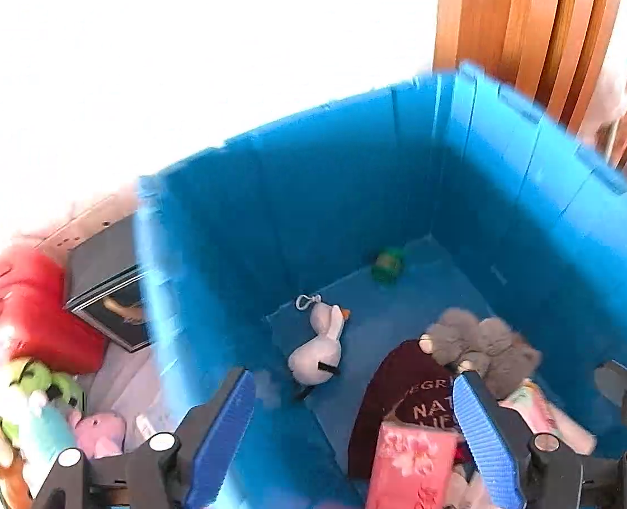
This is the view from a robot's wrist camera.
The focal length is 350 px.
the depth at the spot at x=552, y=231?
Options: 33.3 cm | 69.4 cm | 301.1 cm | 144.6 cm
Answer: 33.3 cm
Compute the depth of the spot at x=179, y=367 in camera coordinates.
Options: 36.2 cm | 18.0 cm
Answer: 18.0 cm
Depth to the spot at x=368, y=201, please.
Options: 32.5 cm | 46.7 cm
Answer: 46.7 cm
